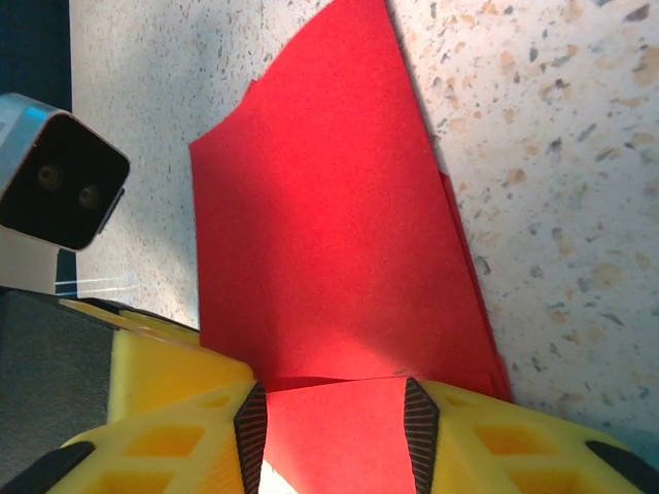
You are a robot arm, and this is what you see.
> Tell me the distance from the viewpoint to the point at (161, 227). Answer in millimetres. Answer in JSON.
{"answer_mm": 258}
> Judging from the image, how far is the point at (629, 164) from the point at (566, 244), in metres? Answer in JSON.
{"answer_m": 0.016}
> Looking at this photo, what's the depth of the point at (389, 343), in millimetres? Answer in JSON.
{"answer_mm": 101}
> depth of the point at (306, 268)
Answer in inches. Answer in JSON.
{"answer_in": 4.9}
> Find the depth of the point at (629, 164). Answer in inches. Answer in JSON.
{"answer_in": 2.6}
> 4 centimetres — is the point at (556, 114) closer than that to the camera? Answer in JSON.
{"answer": false}
